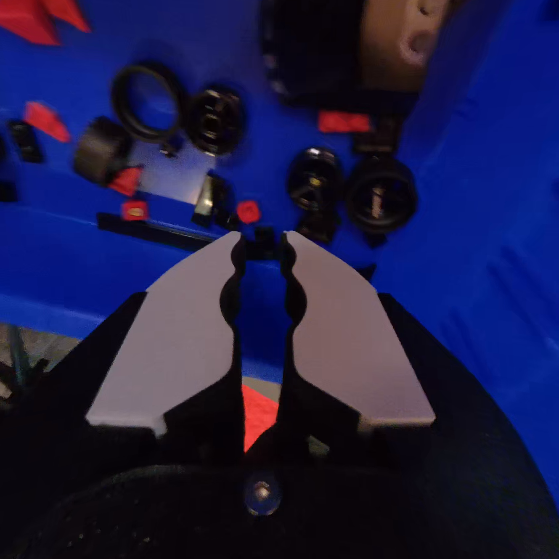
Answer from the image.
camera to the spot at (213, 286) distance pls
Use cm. Roughly 10 cm
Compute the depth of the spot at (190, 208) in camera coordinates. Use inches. Roughly 6 in
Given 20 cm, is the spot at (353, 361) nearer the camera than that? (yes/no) Yes
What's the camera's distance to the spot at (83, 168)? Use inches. Roughly 5 in
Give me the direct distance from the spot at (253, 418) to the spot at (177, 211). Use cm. Roughly 16 cm
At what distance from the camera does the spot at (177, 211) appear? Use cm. Roughly 15 cm
